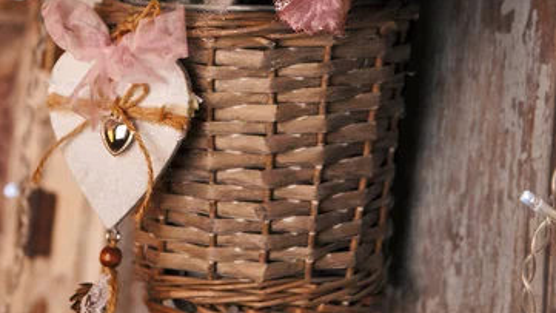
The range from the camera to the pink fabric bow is 802mm.
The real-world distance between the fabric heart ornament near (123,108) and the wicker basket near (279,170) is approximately 80mm.
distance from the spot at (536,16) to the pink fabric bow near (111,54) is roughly 216mm
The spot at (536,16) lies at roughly 842mm from the camera.
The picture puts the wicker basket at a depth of 794mm.
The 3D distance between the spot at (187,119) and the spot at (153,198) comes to 55mm.
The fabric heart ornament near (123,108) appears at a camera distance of 800mm.
